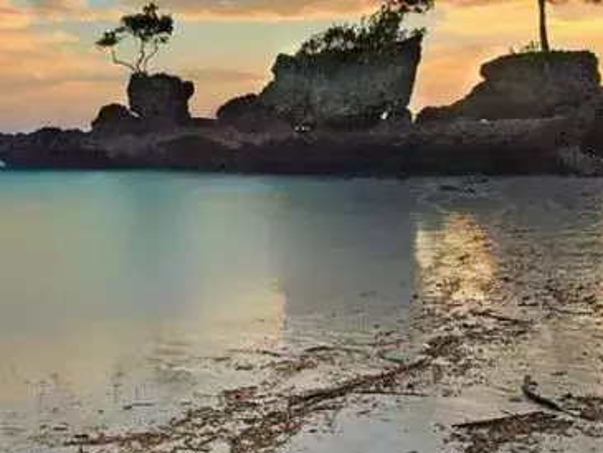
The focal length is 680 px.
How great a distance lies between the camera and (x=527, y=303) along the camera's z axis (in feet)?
27.1

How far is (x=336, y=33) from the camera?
43.2m

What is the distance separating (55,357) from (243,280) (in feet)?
13.3

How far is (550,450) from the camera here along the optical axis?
14.0 feet

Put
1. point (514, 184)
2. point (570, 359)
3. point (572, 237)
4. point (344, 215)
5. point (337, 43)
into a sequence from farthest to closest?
point (337, 43), point (514, 184), point (344, 215), point (572, 237), point (570, 359)

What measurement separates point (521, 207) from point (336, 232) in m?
7.39

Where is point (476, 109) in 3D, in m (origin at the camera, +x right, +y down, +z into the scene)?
(9.27, -6.55, 39.45)

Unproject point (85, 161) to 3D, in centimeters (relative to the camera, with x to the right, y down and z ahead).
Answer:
(-1683, -504, 4998)

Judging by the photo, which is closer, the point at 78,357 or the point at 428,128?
the point at 78,357

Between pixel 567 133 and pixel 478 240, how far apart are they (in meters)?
22.6

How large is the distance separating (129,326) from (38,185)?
30.9 metres

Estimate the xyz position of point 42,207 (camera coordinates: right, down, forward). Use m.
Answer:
(-9.50, -0.69, 23.44)

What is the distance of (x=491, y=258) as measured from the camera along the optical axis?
11.5 metres

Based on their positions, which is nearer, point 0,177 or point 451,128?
point 451,128

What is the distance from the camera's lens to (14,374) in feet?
18.7

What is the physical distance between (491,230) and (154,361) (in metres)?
10.6

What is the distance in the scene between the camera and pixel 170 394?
17.2 ft

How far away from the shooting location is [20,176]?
4550 centimetres

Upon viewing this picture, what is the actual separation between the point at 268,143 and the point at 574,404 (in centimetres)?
3839

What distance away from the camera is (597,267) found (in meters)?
10.6

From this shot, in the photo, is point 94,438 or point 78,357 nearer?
point 94,438

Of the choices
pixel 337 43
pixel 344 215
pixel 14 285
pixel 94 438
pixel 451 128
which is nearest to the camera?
pixel 94 438

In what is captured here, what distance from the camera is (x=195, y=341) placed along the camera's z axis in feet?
22.2
